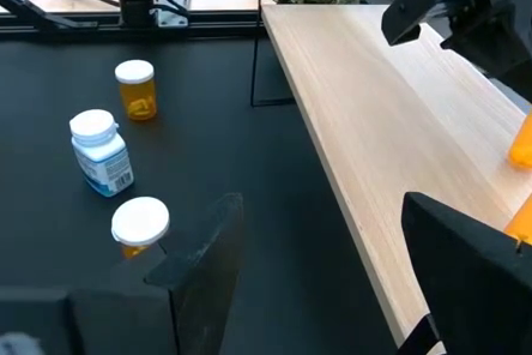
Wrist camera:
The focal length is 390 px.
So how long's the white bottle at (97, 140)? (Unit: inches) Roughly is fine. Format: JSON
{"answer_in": 4}
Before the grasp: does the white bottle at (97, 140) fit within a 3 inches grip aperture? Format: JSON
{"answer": true}
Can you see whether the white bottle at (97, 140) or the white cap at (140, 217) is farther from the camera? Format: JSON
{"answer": "white bottle"}
